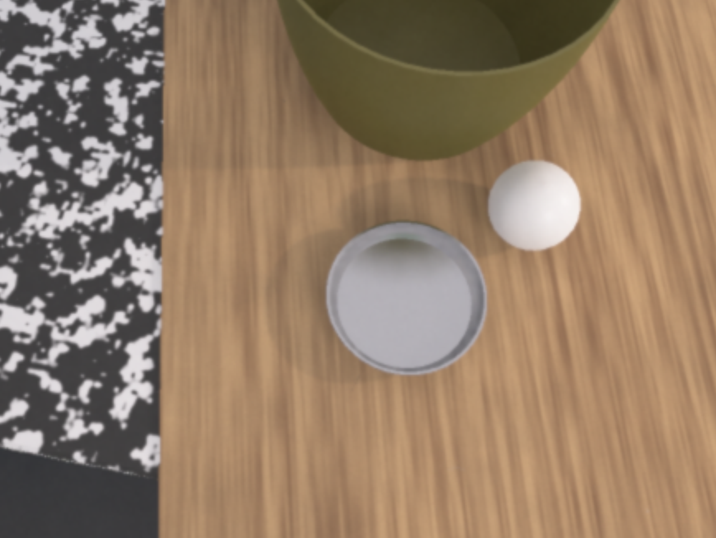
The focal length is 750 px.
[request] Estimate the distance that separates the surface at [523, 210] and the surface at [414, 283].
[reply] Roughly 5.8cm
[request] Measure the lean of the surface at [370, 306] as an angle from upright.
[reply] Roughly 90°
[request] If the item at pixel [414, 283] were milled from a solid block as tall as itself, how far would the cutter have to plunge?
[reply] Roughly 1.0cm
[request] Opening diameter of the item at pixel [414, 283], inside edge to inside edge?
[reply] Roughly 6.7cm
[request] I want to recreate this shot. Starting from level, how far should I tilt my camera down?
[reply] Roughly 70°
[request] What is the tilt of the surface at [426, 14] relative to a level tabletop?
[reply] Roughly 0°
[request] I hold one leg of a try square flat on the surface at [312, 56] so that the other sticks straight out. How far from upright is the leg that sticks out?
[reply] Roughly 83°
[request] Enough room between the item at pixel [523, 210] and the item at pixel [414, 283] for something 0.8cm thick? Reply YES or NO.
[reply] YES
